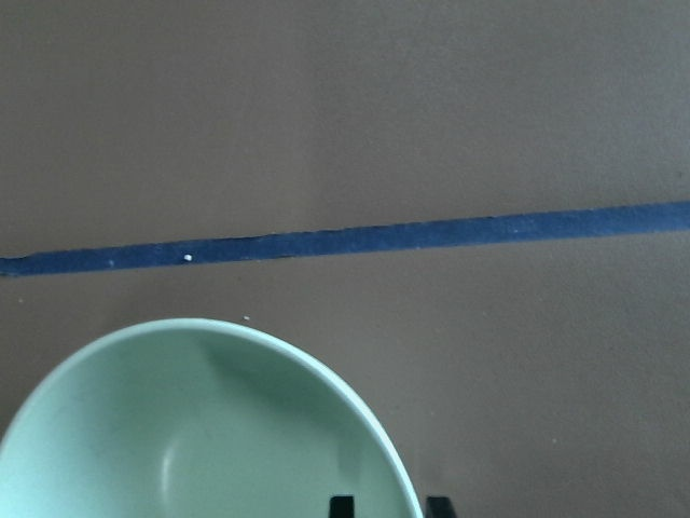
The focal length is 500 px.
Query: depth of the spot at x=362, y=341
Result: 0.186 meters
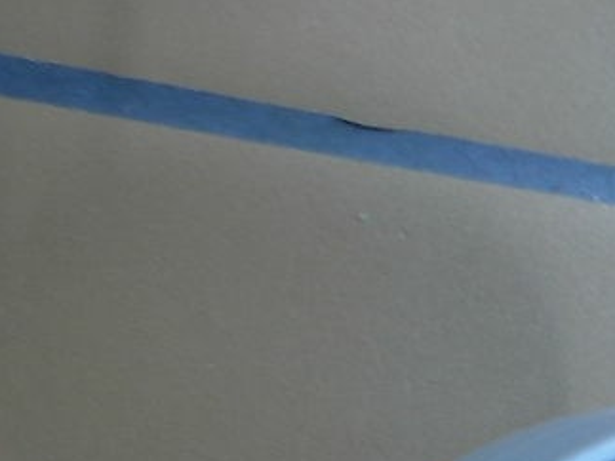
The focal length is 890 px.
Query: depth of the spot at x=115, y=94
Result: 0.201 meters
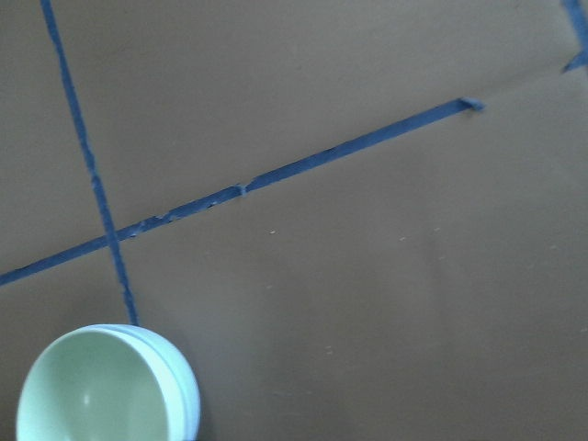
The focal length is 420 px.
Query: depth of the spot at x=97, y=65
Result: 0.379 meters
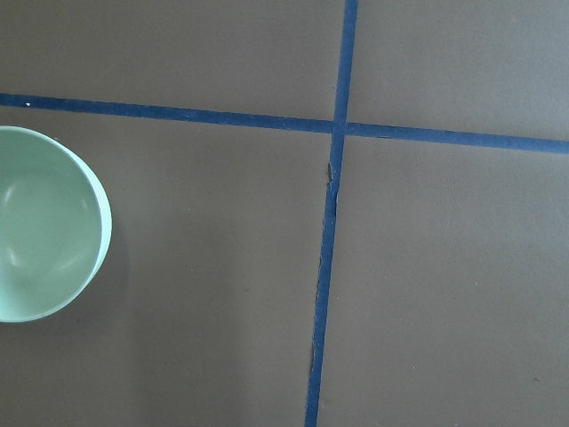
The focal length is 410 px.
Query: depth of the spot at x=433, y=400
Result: 0.342 meters
